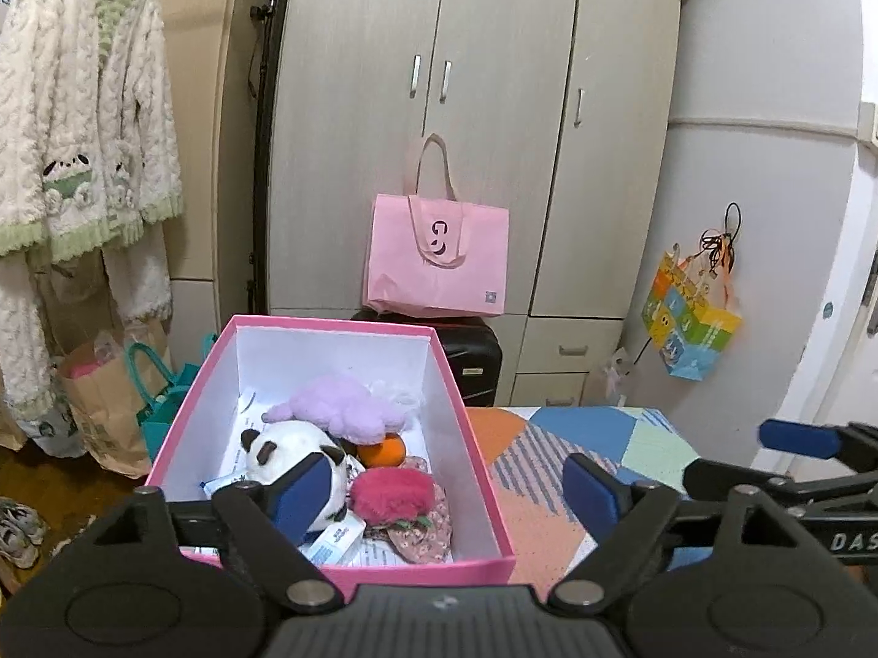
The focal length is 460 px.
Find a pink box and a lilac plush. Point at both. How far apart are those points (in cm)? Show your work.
Pink box: at (264, 358), depth ≈ 44.3 cm
Lilac plush: at (339, 405), depth ≈ 37.1 cm
Gap across the image ≈ 10.3 cm
Depth gap = 44.3 - 37.1 = 7.2 cm
Total distance = sqrt(gap across the image^2 + depth gap^2) = sqrt(10.3^2 + 7.2^2) = 12.6 cm
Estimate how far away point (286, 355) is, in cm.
44.6
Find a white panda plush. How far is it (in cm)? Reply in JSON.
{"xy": [275, 449], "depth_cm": 27.9}
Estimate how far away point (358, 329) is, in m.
0.45
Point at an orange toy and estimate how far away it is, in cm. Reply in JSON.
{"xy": [391, 452], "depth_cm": 37.6}
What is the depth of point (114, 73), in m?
0.63
